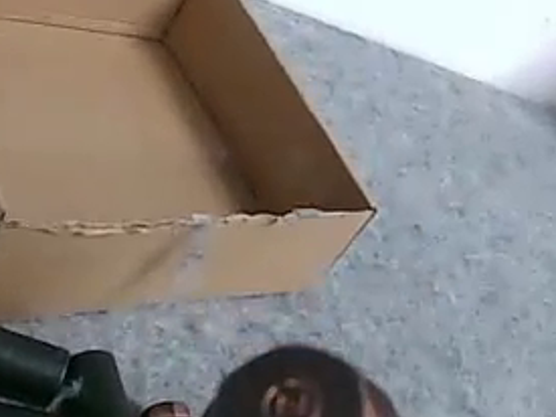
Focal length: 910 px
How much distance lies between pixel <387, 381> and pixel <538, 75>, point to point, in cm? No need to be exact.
35 centimetres.
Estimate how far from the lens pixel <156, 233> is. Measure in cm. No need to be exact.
28 centimetres.
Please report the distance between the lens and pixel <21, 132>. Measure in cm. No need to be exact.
36 centimetres.
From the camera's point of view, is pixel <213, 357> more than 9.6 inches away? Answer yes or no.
Yes.
